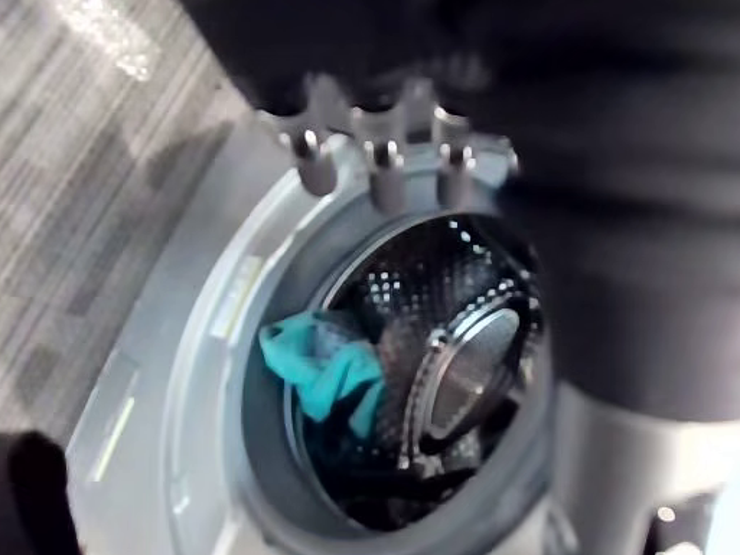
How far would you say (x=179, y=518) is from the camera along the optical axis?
1.270ft

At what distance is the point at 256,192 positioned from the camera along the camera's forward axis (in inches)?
21.43

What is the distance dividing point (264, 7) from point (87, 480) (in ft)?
1.933

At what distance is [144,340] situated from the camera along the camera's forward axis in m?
0.554

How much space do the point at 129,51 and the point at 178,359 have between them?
41.2 centimetres

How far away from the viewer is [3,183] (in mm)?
531

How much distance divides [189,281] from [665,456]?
552 millimetres

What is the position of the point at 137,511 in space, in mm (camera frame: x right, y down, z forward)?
(-217, 220, 429)

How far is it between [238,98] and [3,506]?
26.00 inches

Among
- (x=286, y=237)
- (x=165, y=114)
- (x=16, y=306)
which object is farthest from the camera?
(x=165, y=114)

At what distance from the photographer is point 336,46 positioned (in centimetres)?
7.7

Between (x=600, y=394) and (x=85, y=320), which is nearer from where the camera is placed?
(x=600, y=394)

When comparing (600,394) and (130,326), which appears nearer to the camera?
(600,394)

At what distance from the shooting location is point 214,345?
1.507 feet

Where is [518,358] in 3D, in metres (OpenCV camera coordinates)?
(0.257, 0.138, 0.727)

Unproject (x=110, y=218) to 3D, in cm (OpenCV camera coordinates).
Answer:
(-33.6, -7.7, 60.6)

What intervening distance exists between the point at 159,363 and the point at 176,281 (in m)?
0.108

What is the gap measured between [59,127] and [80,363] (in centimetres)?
29.4

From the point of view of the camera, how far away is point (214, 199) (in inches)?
23.91

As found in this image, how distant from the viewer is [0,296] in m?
0.540

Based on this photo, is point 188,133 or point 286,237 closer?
point 286,237

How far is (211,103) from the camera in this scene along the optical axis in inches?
26.74

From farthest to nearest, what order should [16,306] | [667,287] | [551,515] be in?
[16,306] > [551,515] > [667,287]
